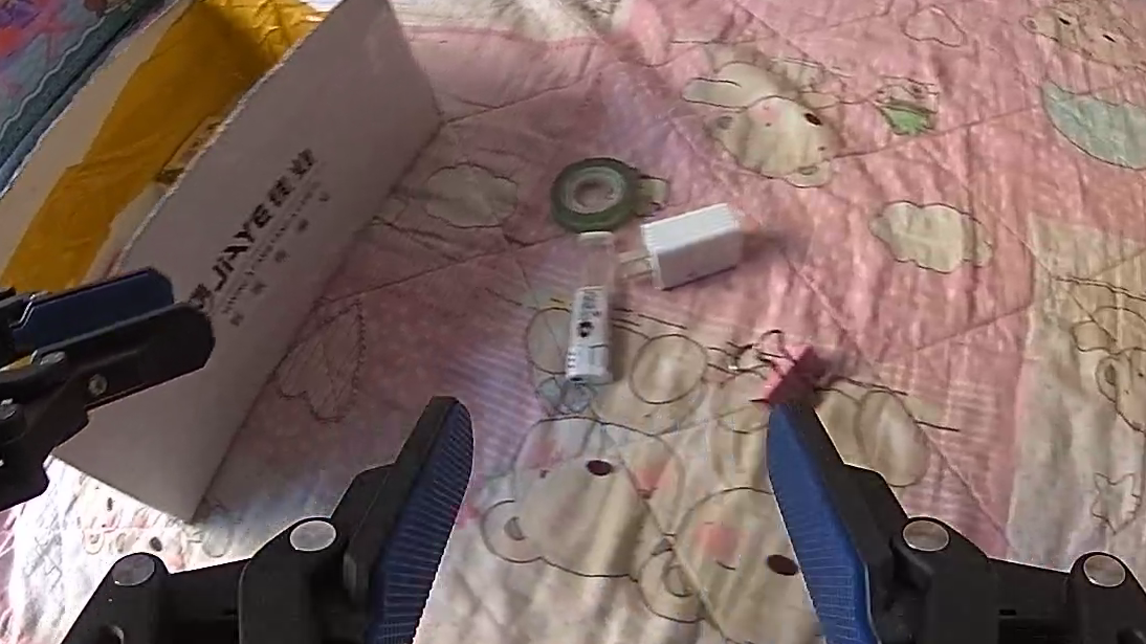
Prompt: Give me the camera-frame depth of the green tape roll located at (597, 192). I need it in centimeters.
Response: Approx. 35.2 cm.

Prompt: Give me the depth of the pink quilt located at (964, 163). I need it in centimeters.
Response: Approx. 33.0 cm.

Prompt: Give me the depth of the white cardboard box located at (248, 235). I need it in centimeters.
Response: Approx. 28.1 cm.

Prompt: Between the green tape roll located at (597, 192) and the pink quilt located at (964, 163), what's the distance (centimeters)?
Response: Approx. 21.1 cm.

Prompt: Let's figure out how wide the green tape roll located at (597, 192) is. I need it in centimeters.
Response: Approx. 5.1 cm.

